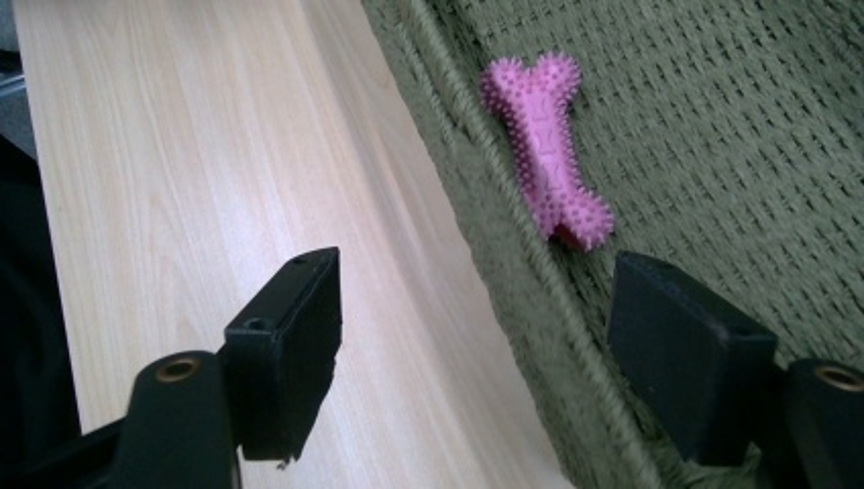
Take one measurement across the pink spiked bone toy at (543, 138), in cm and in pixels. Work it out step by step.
True size ≈ 9.9 cm
Edges: (528, 70), (566, 241)
Size in pixels = √((566 - 528)² + (241 - 70)²) = 175 px
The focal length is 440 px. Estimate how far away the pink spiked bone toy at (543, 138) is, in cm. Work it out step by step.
Depth = focal length · true size / size in pixels = 440 · 9.9 / 175 = 24.9 cm
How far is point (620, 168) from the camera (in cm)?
26.2
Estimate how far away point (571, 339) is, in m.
0.124
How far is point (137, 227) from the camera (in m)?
0.282
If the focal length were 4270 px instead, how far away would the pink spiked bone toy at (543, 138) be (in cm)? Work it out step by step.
Depth = focal length · true size / size in pixels = 4270 · 9.9 / 175 = 241.6 cm
